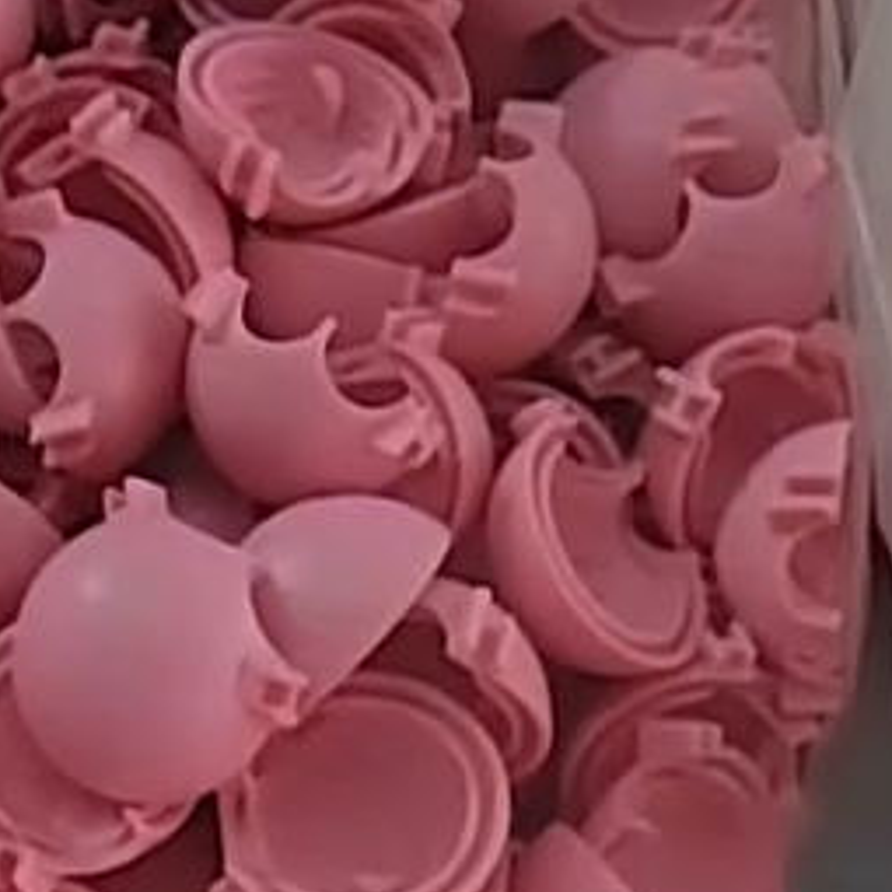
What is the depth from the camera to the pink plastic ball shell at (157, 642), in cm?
20.6
